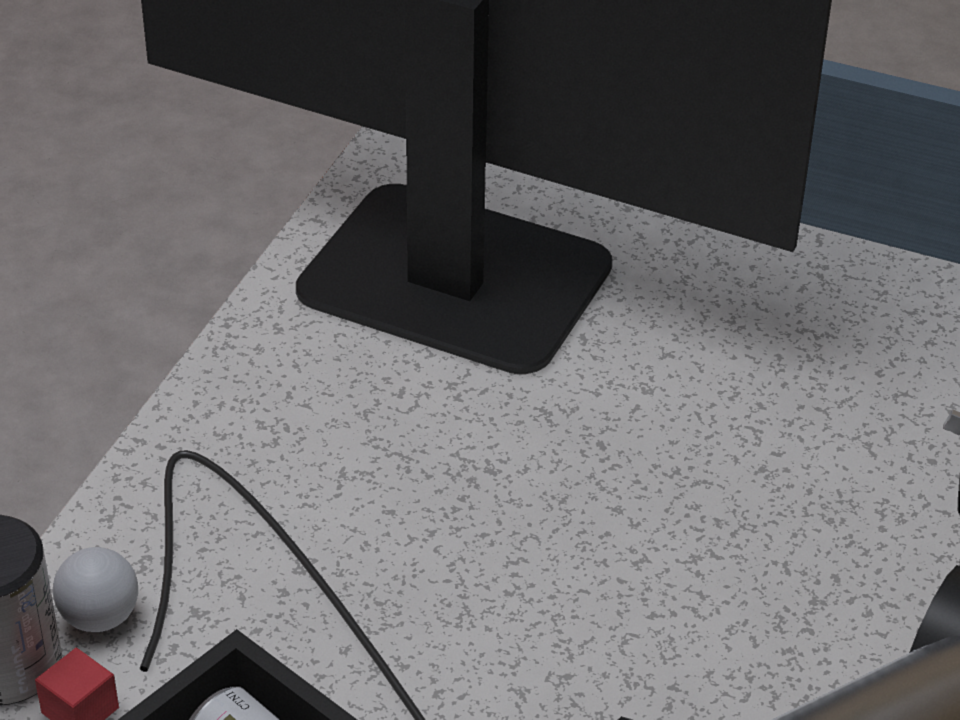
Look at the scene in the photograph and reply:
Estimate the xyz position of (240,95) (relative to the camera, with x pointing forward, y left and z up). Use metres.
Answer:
(3.430, 0.378, 0.418)

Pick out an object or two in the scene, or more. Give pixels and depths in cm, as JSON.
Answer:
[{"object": "ball", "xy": [95, 589], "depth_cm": 142.8}, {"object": "monitor", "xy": [528, 106], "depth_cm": 159.9}]

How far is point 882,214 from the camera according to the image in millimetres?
1770

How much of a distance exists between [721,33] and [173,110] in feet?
6.644

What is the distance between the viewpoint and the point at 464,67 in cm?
156.8

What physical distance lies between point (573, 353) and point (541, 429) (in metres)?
0.090

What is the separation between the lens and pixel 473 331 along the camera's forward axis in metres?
1.685

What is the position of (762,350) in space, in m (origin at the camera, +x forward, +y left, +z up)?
(1.688, -0.220, 0.007)

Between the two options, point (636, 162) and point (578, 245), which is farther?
point (578, 245)

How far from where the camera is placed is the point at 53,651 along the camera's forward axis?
4.652 feet

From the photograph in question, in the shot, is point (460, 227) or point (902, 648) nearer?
point (902, 648)

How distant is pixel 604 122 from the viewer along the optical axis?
1.577 meters

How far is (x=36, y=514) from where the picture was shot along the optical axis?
2.743 m

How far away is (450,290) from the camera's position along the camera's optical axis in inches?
67.46

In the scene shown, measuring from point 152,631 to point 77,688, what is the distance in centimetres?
9.4

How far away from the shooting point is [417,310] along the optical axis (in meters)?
1.703

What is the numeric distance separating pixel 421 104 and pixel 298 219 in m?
0.234

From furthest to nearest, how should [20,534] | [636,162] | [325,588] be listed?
1. [636,162]
2. [325,588]
3. [20,534]
